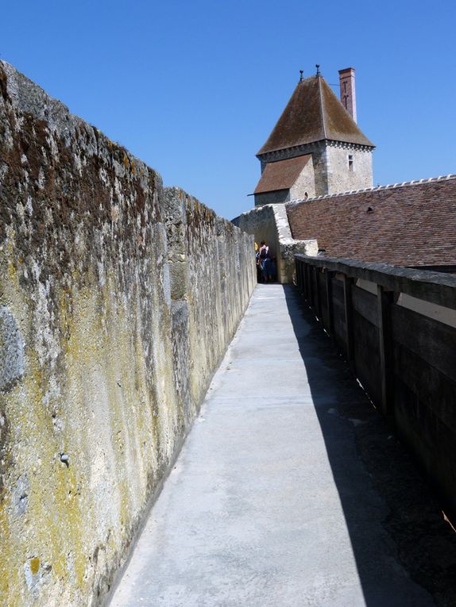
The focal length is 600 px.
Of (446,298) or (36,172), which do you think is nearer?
(36,172)

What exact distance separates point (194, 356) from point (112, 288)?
82.2 inches

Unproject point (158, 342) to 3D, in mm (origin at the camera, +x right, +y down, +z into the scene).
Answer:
(-371, 207, 3211)

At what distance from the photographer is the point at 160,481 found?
9.98 feet

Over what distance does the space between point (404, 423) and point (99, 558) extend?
2.04 metres

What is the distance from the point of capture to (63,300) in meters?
1.82

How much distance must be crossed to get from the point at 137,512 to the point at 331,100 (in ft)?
161

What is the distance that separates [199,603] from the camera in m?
2.07

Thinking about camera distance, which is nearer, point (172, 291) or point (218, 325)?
point (172, 291)

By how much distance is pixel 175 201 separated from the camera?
4125 millimetres

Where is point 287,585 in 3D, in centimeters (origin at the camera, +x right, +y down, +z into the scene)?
(21, 101, 216)

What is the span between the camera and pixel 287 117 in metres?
47.8

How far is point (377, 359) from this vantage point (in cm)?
419

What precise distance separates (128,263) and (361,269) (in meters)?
2.15

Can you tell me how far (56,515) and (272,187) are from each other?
136ft

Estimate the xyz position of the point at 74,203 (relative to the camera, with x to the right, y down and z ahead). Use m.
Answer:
(-0.50, -0.33, 1.98)

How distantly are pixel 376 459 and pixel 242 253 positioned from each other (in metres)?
8.90

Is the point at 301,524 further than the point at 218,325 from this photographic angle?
No

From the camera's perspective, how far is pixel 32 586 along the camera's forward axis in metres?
1.50

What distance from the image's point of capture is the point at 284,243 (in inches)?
854

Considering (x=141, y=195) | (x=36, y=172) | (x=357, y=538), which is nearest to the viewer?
(x=36, y=172)

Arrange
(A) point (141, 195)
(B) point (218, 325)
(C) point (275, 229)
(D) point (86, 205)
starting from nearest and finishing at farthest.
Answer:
1. (D) point (86, 205)
2. (A) point (141, 195)
3. (B) point (218, 325)
4. (C) point (275, 229)

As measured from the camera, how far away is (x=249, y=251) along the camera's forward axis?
53.6 feet
